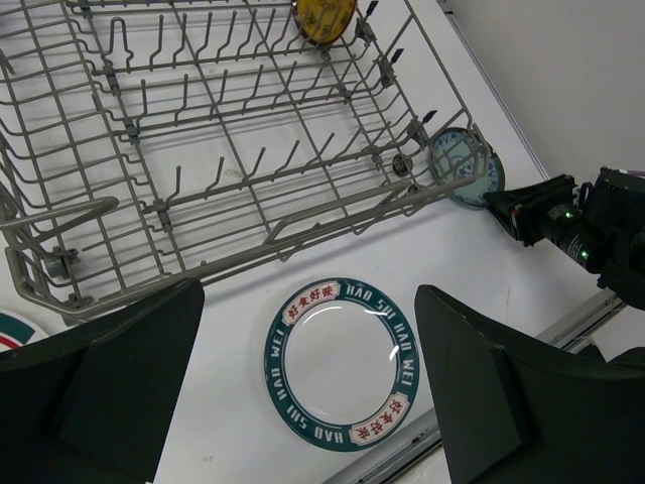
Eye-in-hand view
sensor-to-spot at pixel (490, 193) distance: 0.65 m.
the spot at pixel (21, 451) z distance from camera: 0.07 m.
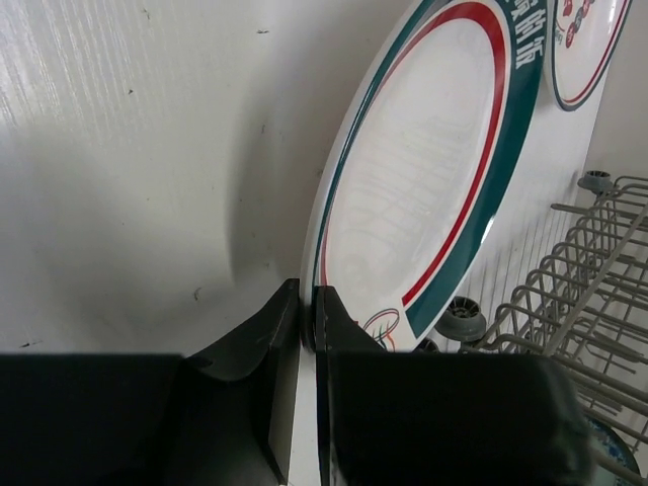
sensor-to-spot at pixel (485, 162) distance: 0.24 m.
the spot at pixel (82, 246) z distance from camera: 0.11 m.
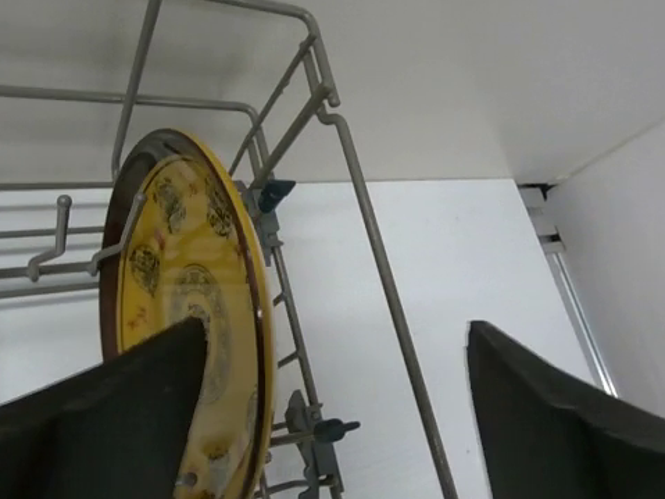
sensor-to-spot at pixel (40, 88) distance: 0.23 m.
the spot at pixel (215, 224) z distance from camera: 0.19 m.
